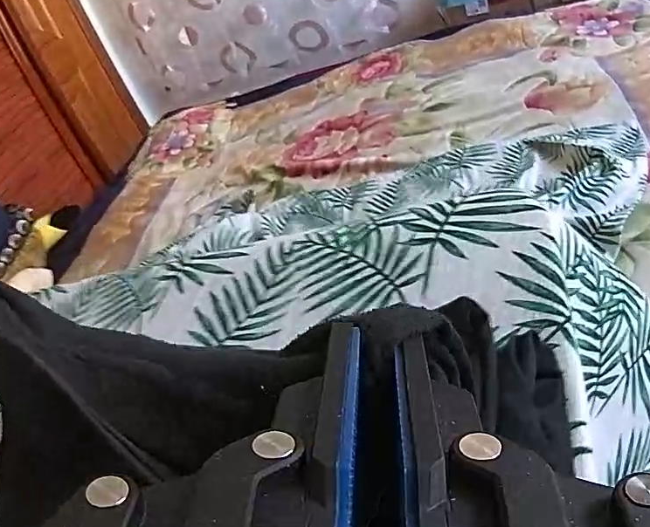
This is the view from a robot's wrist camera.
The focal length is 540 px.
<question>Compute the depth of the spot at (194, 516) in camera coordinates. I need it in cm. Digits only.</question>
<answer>6.9</answer>
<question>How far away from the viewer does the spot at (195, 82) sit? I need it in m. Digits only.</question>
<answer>2.233</answer>
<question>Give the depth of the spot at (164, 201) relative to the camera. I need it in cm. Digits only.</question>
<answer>117.2</answer>
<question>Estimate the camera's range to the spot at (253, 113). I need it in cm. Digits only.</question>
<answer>137.9</answer>
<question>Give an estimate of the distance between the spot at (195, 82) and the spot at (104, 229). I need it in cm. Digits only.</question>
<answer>127.9</answer>
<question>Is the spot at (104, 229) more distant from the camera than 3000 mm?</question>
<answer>no</answer>
